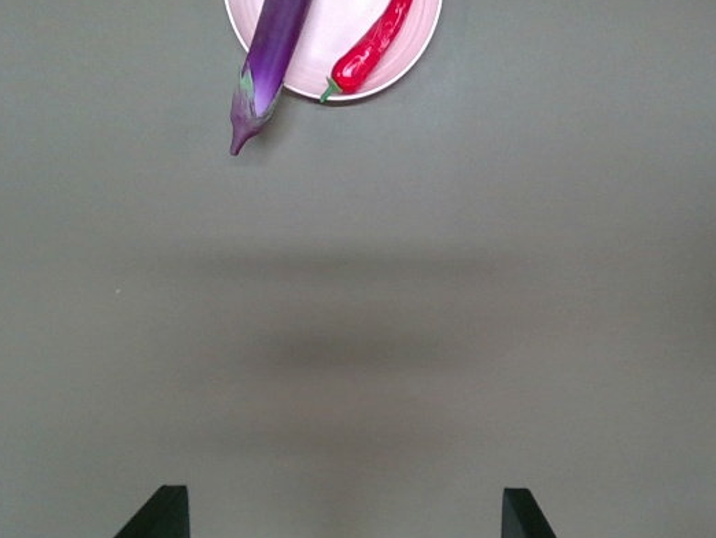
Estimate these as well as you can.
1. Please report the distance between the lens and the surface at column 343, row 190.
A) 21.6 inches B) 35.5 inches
A)
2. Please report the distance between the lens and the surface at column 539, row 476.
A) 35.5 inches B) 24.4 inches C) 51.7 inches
B)
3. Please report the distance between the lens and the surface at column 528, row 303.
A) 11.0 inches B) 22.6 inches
B)
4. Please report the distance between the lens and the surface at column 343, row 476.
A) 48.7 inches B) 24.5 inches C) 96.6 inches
B)
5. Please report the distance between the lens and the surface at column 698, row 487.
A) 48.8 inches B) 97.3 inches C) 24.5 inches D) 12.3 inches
C)
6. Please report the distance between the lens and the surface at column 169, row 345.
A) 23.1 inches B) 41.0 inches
A)
